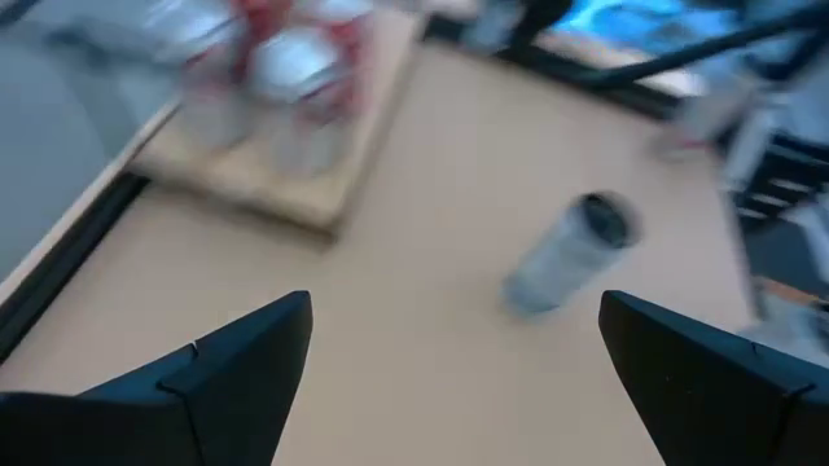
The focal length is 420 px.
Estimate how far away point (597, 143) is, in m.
0.63
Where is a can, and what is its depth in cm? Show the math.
Pixel: (586, 241)
Endpoints: (548, 231), (590, 278)
Apparent size = sqrt((590 - 548)^2 + (278 - 231)^2) = 63 px
Real size ≈ 5.0 cm
Depth = focal length * real size / apparent size = 420 * 5.0 / 63 = 33.3 cm
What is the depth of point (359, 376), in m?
0.36
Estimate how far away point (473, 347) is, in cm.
40.9
